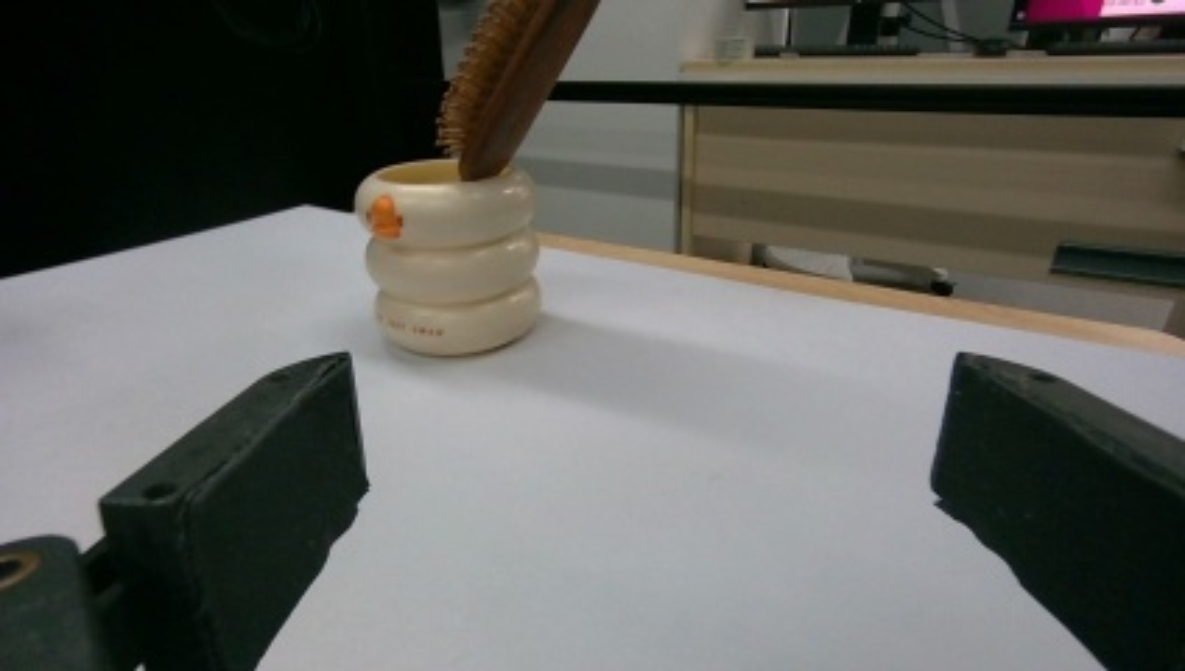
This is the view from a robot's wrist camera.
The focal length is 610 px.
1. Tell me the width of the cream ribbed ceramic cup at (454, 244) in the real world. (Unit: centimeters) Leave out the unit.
9.7
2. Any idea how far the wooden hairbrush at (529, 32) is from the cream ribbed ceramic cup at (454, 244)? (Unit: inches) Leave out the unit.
4.4
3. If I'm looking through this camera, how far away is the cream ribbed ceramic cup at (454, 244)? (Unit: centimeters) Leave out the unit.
32.4
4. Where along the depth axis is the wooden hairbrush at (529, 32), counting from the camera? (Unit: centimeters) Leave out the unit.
27.6
